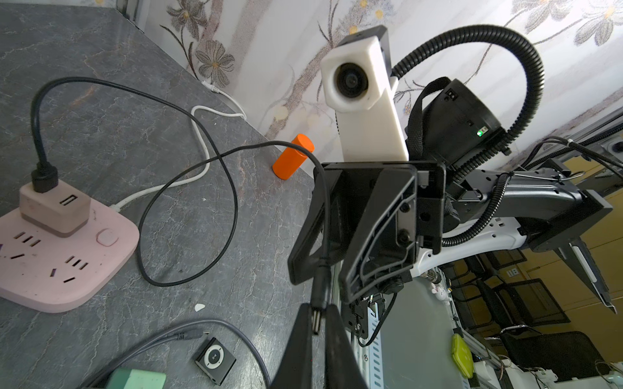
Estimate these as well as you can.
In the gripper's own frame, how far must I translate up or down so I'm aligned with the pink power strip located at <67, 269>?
0.069 m down.

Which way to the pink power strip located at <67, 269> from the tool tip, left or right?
Left.

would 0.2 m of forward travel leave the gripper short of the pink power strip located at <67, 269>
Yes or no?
No.

